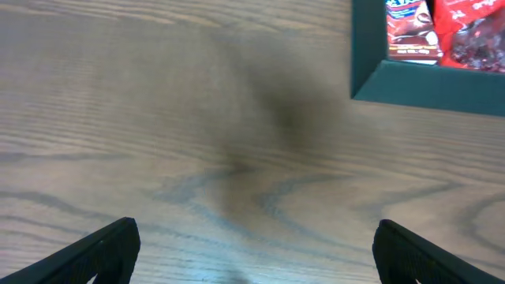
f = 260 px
Distance from the claw tips to the box near <393, 82> is estimated at 23.2 cm.
Distance from the claw tips to the red snack bag near <469, 19> is estimated at 35.6 cm.
